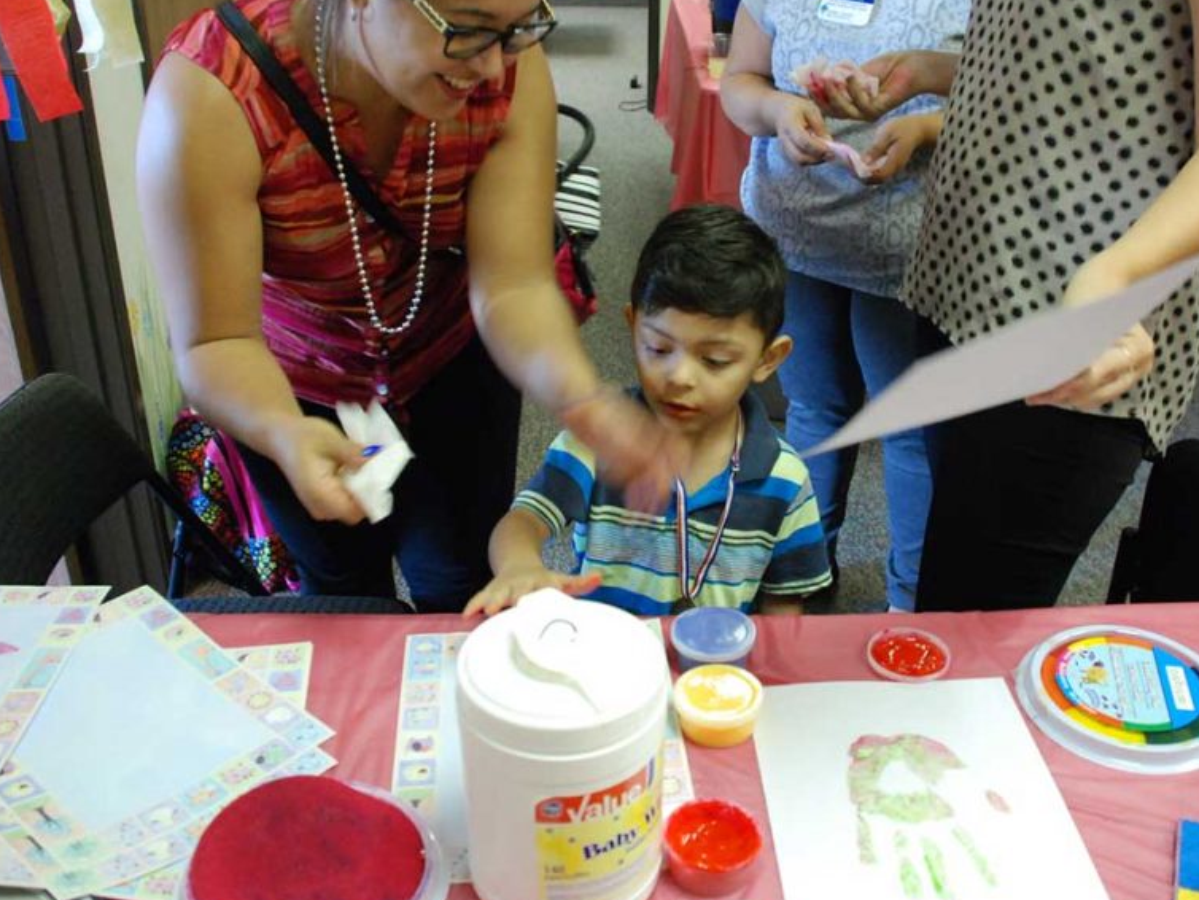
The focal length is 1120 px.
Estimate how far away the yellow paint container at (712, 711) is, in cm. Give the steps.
Opposite edges: (672, 706), (762, 706)
Physical span ~ 7.3 cm
Apparent span = 762 - 672 = 90 px
Distance = focal length * physical span / apparent span = 1120 * 7.3 / 90 = 90.8 cm
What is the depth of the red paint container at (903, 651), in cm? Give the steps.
Opposite edges: (866, 655), (951, 655)
Physical span ~ 7.7 cm
Apparent span = 951 - 866 = 85 px
Distance = focal length * physical span / apparent span = 1120 * 7.7 / 85 = 101.5 cm
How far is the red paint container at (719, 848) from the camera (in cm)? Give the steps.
Opposite edges: (663, 848), (763, 848)
Physical span ~ 7.1 cm
Apparent span = 763 - 663 = 100 px
Distance = focal length * physical span / apparent span = 1120 * 7.1 / 100 = 79.5 cm
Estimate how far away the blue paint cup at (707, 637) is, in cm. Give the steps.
Opposite edges: (668, 637), (756, 637)
Physical span ~ 7.9 cm
Apparent span = 756 - 668 = 88 px
Distance = focal length * physical span / apparent span = 1120 * 7.9 / 88 = 100.5 cm
